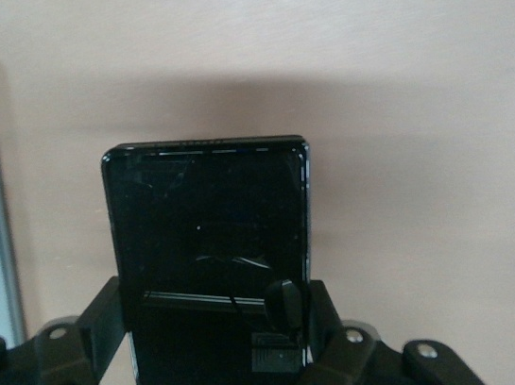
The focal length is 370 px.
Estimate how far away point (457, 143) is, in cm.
18.1
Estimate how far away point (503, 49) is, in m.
0.17
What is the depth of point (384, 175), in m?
0.19
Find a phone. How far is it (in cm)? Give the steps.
Location: (209, 215)
Endpoints: (117, 261), (308, 260)
Apparent span = √((308 − 117)² + (261 − 260)²) = 191 px
Actual span ≈ 6.9 cm
Distance from the camera = focal length × actual span ÷ apparent span = 370 × 6.9 ÷ 191 = 13.4 cm
